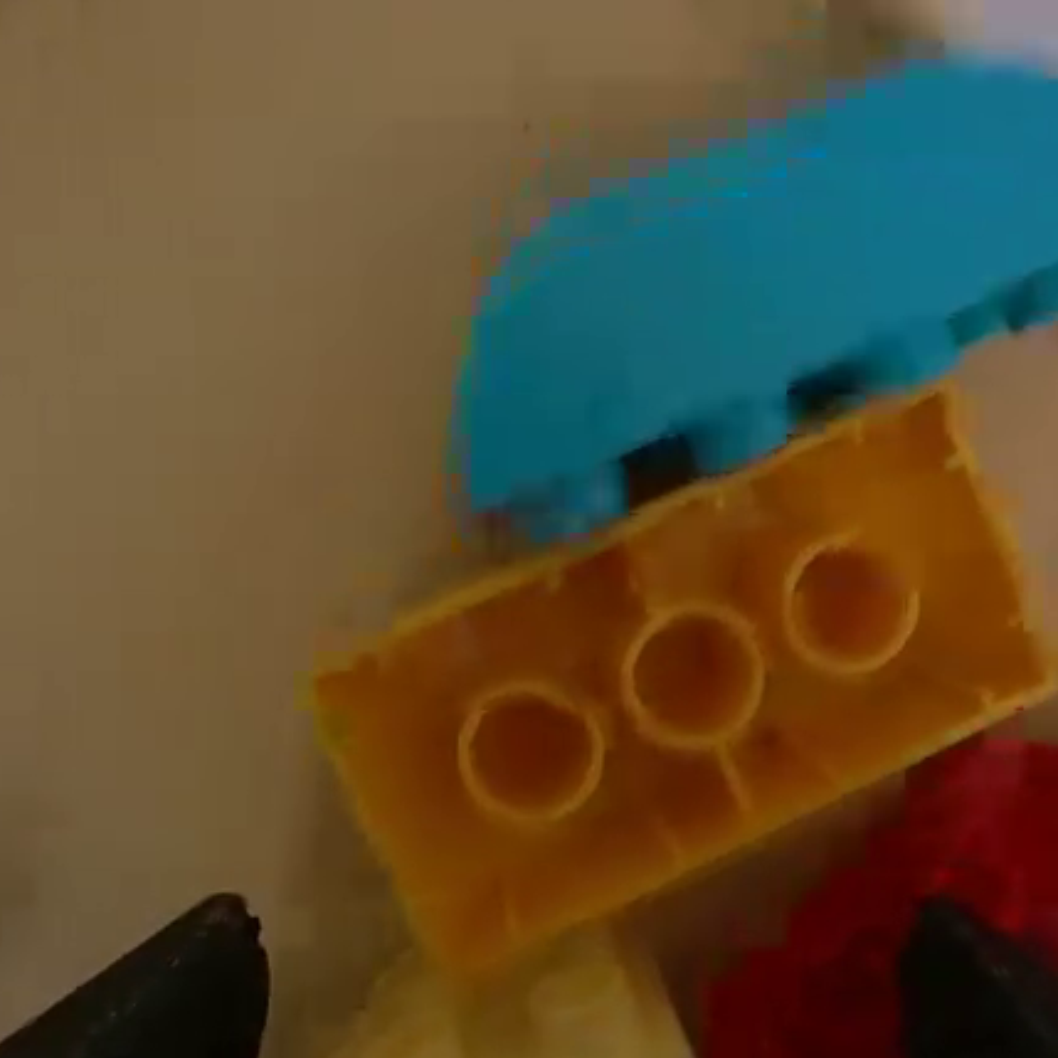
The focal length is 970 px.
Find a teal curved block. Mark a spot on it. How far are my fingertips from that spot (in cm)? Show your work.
Where the fingertips would meet: pixel (576, 950), depth ≈ 9.5 cm
Teal curved block: pixel (822, 257), depth ≈ 8.0 cm
Ahead = object depth - fingertip depth = 8.0 - 9.5 = -1.5 cm
Right of the fingertips ≈ 2.1 cm
Down from the fingertips ≈ -6.3 cm
Distance = √(ahead² + right² + down²) = √((-1.5)² + 2.1² + (-6.3)²) = 6.8 cm
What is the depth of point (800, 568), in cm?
9.1
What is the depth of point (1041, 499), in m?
0.117
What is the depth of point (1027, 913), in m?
0.097
